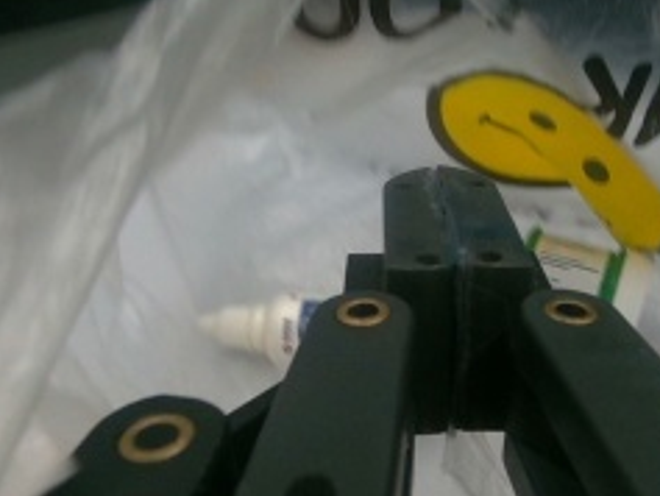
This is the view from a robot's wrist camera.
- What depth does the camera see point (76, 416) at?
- I'd say 248mm.
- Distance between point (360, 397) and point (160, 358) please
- Estimated: 216mm.
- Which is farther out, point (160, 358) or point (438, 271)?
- Point (160, 358).
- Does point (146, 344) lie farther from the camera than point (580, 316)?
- Yes.
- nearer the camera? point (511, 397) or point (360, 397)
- Point (360, 397).
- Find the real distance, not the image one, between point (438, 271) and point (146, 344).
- About 209mm.
